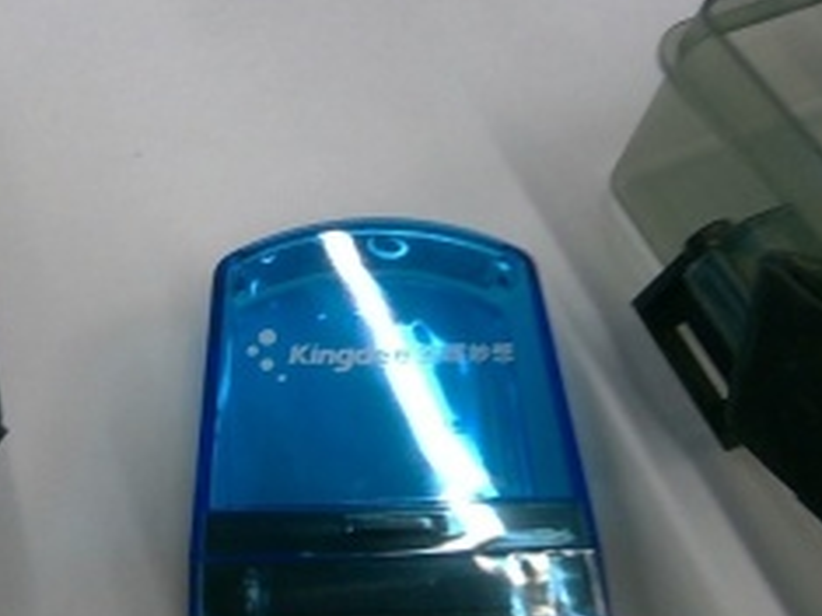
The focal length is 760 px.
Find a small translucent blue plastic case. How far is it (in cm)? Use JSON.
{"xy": [390, 425], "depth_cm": 9.8}
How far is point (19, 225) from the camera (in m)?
0.135
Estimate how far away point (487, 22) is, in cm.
15.7
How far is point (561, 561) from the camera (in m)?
0.090
